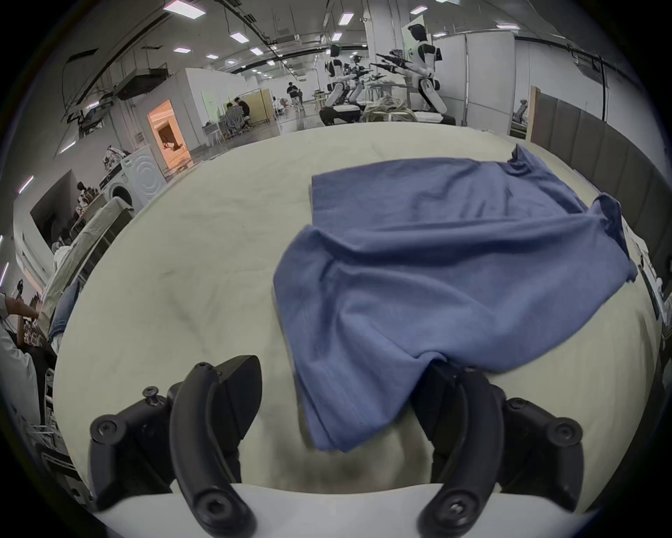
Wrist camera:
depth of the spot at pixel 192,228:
26.5 centimetres.
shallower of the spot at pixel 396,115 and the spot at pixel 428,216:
The spot at pixel 428,216.
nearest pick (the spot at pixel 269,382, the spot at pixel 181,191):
The spot at pixel 269,382.
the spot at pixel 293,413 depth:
10.0 centimetres.
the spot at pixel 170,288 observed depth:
18.3 centimetres.
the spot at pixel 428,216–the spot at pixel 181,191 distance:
66.4 centimetres.
